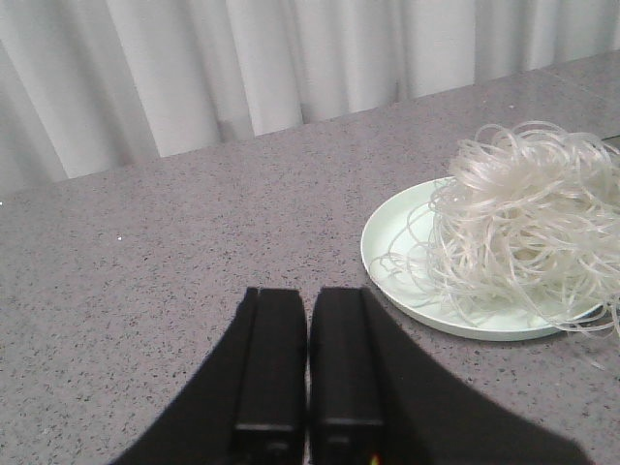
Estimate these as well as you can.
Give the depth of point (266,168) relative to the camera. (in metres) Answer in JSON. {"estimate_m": 0.565}
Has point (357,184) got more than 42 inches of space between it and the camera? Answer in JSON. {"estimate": false}
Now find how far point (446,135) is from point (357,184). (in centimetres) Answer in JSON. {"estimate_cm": 13.7}
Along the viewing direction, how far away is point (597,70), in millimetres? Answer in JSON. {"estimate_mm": 640}
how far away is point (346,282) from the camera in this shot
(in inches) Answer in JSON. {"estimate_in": 14.9}
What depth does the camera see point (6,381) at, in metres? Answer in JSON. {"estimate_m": 0.351}
